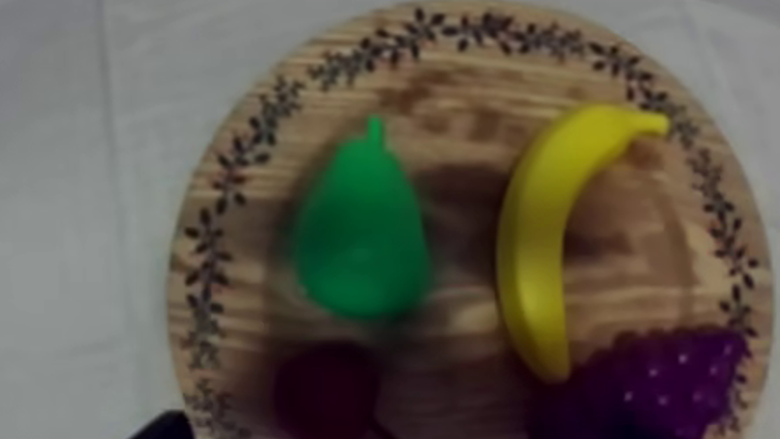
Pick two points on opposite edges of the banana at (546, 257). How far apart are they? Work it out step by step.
Actual size: about 12.3 cm
Edges: (512, 343), (609, 105)
Apparent size = sqrt((609 - 512)^2 + (343 - 105)^2) = 257 px
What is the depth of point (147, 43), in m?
0.334
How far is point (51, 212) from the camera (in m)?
0.320
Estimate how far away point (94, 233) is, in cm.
32.0
